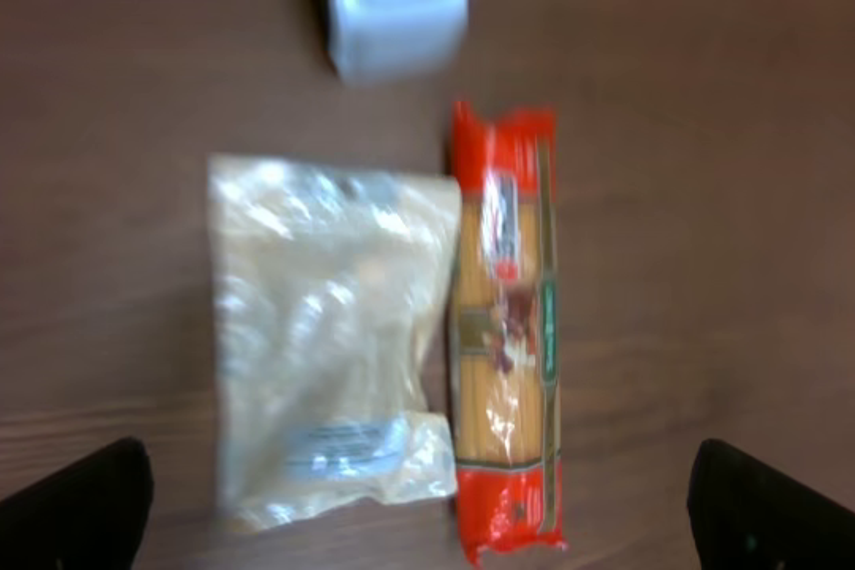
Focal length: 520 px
How far forward of the tool tip is the long packet at pixel <502, 330>, along the tool axis (cm)? Format: JSON
=> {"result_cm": 22.3}
Sideways, where's the long packet at pixel <502, 330> compared to the fingertips (cm)? Format: JSON Count right as positive.
=> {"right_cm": 6.0}
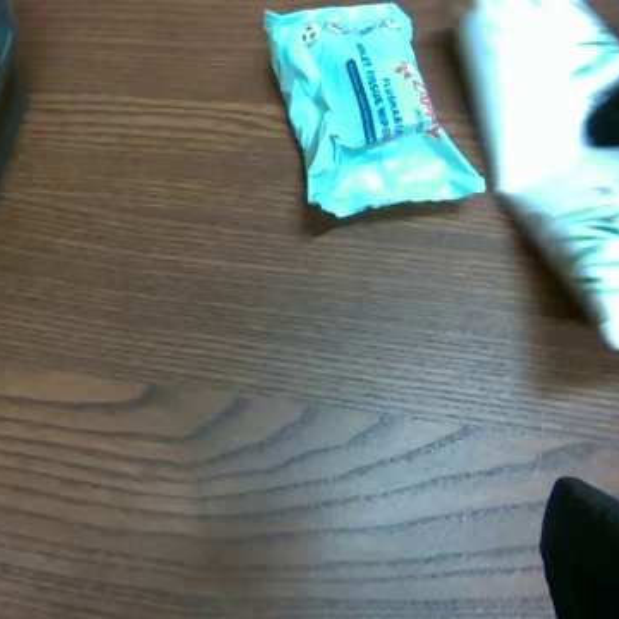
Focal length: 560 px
How far forward of the tool tip is the teal packet at pixel <386, 160>, along the tool axis (cm)? Format: JSON
=> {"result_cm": 18.4}
Sideways, where's the teal packet at pixel <386, 160> compared to the fingertips (cm)? Format: JSON Use signs: + is right.
=> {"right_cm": 6.5}
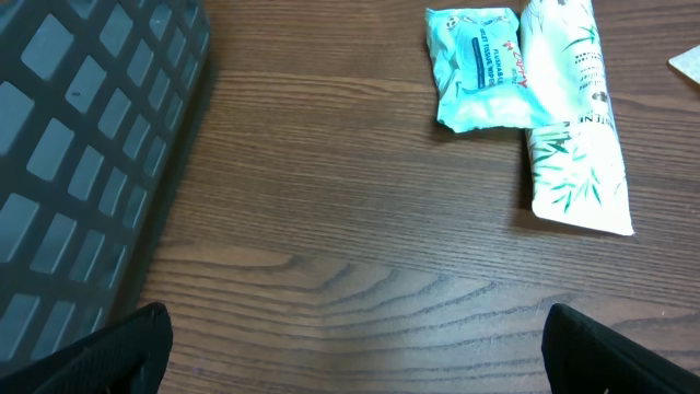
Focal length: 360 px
How far forward of the tool tip is the teal packet at pixel <487, 97>, along the tool axis (cm)? Format: JSON
=> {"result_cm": 18.7}
Sideways, where's the long packet at pixel <580, 178> compared to the fingertips (cm)? Format: JSON Use signs: + is right.
=> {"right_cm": 14.5}
